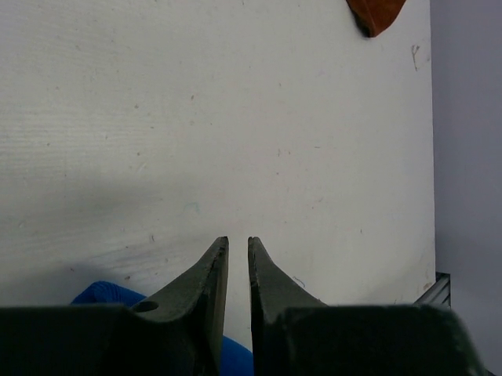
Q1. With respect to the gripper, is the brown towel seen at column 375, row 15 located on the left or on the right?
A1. right

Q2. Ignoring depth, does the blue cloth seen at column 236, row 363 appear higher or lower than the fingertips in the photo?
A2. lower

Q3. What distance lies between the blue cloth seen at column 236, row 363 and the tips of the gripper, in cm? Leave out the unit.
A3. 11.2

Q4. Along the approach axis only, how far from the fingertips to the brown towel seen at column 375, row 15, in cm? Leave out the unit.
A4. 36.0

